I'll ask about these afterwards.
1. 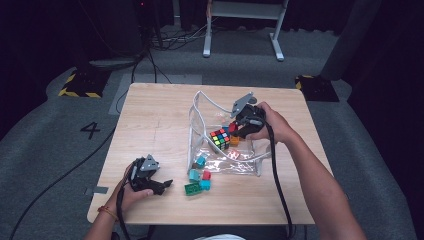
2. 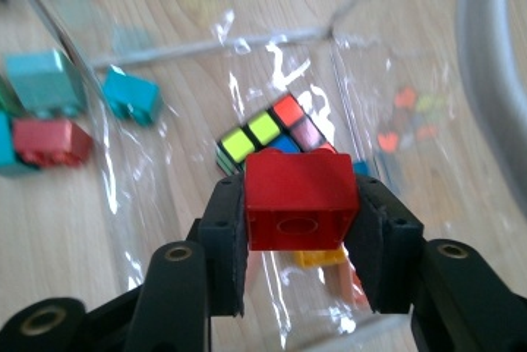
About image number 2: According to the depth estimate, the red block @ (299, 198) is 3.4 inches from the camera.
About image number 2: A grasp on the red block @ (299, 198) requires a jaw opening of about 1.2 inches.
